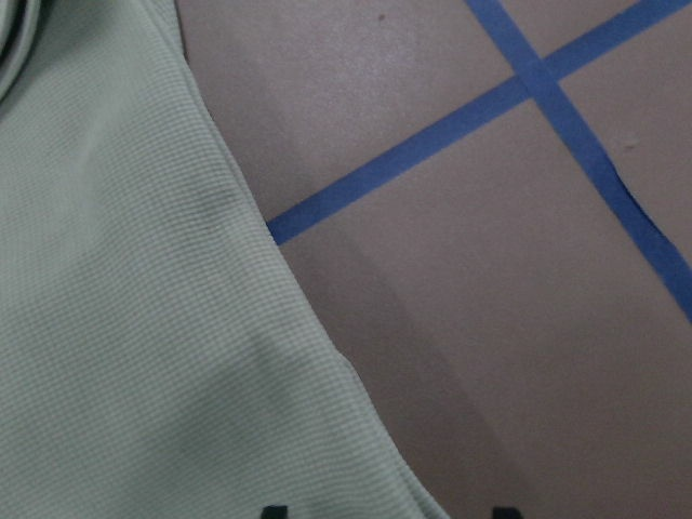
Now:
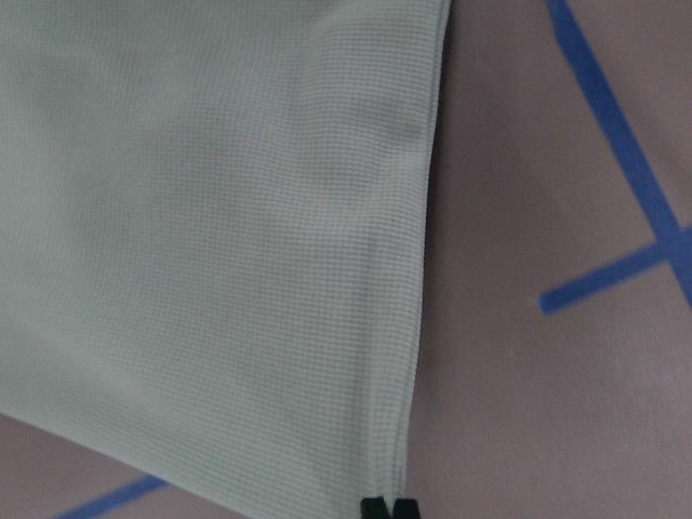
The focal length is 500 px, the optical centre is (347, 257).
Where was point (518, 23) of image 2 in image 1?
out of view
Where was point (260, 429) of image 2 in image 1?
out of view
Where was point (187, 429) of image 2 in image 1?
out of view
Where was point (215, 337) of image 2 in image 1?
out of view
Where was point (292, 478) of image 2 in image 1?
out of view
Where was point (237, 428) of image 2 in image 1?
out of view
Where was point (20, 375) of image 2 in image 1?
out of view
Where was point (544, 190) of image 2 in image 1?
out of view
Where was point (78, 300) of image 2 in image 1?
out of view
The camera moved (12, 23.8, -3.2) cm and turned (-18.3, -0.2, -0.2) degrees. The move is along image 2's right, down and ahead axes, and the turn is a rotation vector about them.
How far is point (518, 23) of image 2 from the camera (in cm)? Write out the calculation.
Match in image 1: out of view, so can't triangulate
Depth by eye ~ 20.3 cm
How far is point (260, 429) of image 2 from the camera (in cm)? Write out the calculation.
Match in image 1: out of view, so can't triangulate
Depth by eye ~ 21.3 cm
